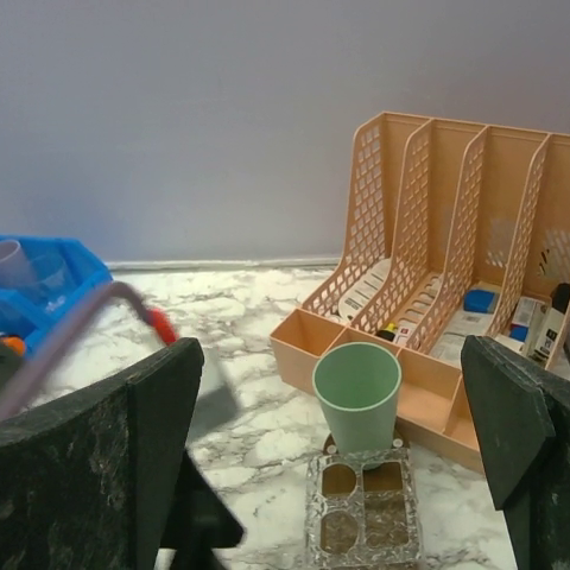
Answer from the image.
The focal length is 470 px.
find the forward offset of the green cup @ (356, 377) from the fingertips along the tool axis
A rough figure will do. That'd be 17 cm.
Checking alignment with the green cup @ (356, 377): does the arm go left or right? Right, that's it.
